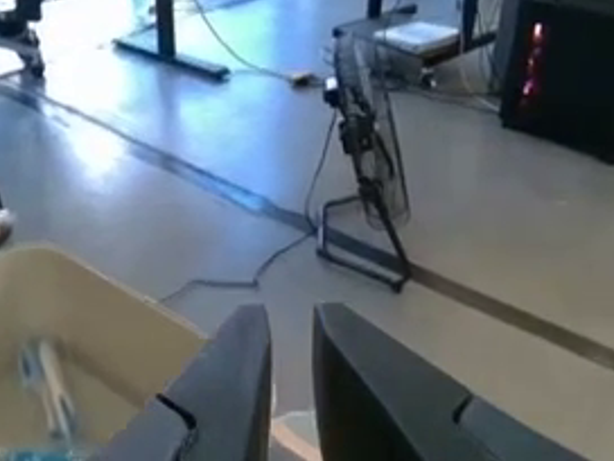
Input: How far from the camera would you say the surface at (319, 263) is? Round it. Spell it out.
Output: two hundred two centimetres
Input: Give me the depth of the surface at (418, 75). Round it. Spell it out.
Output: three hundred thirteen centimetres
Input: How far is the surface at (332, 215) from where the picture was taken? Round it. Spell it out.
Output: two hundred twenty-two centimetres
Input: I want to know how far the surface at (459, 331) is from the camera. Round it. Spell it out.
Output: one hundred eighty-one centimetres
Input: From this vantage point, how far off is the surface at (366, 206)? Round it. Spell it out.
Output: one hundred ninety-four centimetres
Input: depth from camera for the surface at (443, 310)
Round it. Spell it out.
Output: one hundred eighty-eight centimetres
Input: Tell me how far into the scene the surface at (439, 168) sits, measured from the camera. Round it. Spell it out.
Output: two hundred fifty-three centimetres
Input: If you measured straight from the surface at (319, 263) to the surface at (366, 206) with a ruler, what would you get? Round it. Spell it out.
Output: twenty-one centimetres
